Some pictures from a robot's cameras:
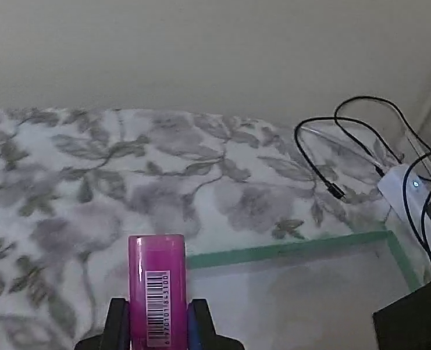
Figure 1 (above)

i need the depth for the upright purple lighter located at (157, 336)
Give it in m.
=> 0.107
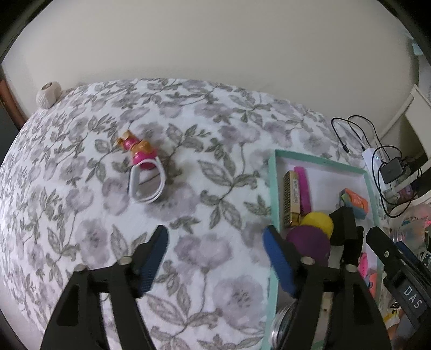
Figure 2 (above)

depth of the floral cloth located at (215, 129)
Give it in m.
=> 0.269
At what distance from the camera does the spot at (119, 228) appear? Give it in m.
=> 0.188
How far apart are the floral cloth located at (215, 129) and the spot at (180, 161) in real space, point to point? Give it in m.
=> 0.085
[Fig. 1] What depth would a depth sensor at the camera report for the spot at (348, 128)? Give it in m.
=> 0.458
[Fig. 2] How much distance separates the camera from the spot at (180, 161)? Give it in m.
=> 0.238
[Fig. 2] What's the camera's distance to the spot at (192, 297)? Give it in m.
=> 0.160
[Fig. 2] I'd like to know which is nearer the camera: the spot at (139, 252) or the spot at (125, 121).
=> spot at (139, 252)
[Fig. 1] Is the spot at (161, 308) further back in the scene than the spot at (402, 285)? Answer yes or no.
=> No.
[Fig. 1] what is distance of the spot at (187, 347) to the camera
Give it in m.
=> 0.101
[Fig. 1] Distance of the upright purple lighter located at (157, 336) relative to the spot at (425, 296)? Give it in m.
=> 0.139
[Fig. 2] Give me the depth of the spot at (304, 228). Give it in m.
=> 0.158
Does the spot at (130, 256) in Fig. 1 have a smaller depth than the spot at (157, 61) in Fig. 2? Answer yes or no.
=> Yes.
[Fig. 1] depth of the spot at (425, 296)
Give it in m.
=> 0.156
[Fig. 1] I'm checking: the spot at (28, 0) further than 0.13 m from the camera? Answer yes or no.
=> Yes.
